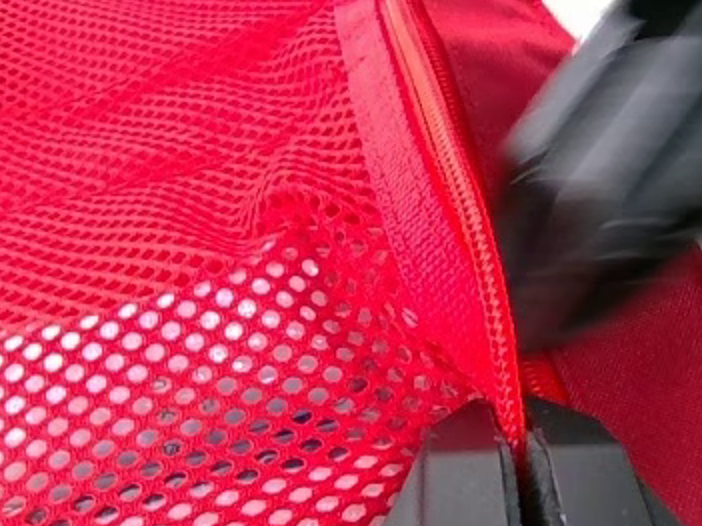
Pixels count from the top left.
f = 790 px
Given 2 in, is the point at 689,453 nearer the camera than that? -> No
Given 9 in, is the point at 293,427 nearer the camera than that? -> Yes
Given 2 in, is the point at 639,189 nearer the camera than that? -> No
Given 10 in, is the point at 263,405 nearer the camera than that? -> Yes
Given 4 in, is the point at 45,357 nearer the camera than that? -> No
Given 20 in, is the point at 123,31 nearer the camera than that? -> Yes
